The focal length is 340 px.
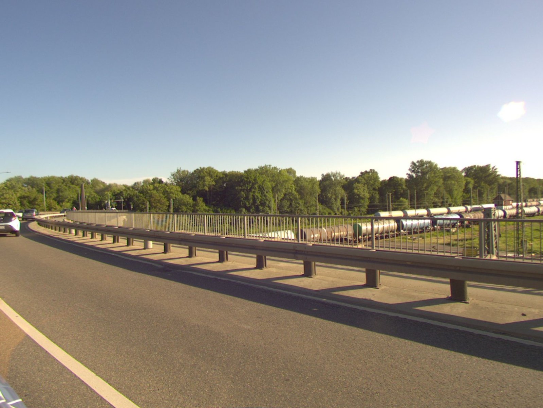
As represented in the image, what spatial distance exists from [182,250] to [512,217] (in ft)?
27.1

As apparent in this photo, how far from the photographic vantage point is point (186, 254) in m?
9.59

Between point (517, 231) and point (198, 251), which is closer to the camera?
point (517, 231)

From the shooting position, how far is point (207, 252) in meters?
9.87

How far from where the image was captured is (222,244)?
8024 mm

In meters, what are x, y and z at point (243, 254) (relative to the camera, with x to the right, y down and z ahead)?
(-0.78, 1.33, 9.29)

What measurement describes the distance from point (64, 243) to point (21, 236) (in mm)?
6056

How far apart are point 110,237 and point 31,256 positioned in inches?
186

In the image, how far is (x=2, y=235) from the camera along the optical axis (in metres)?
18.2

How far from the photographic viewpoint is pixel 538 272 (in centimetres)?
436

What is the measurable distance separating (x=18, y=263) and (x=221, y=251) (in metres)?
5.51

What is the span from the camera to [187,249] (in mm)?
10526

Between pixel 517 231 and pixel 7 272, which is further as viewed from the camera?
pixel 7 272

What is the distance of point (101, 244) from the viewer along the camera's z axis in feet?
41.2

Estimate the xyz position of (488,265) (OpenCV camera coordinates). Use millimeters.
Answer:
(2895, 803, 4688)

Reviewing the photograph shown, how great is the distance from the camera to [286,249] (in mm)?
6926

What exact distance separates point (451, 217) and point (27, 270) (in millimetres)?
9779

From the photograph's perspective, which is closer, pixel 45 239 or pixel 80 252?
pixel 80 252

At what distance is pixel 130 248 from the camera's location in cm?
1136

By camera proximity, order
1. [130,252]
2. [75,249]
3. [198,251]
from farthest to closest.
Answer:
1. [75,249]
2. [130,252]
3. [198,251]

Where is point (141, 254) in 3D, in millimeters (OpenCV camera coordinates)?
(-3954, 1475, 10049)

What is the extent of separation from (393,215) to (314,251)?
2.99m

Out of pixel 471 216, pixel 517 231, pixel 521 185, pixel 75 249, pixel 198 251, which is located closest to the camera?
pixel 517 231
